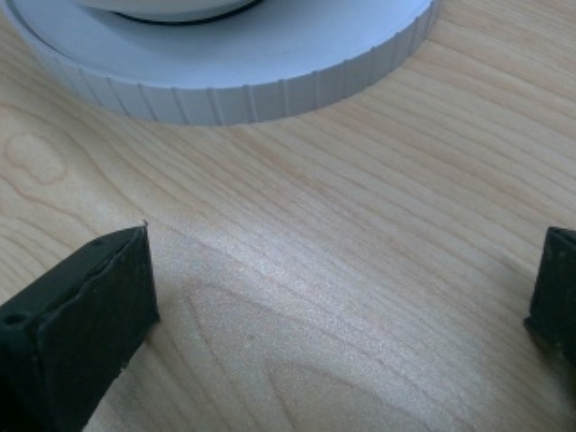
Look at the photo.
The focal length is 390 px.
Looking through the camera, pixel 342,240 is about 103 millimeters away.
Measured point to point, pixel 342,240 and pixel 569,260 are 51 millimeters apart.
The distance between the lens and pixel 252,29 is 126 millimeters.
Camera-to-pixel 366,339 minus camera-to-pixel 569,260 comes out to 21 millimeters.
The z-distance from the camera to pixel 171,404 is 88 millimeters.
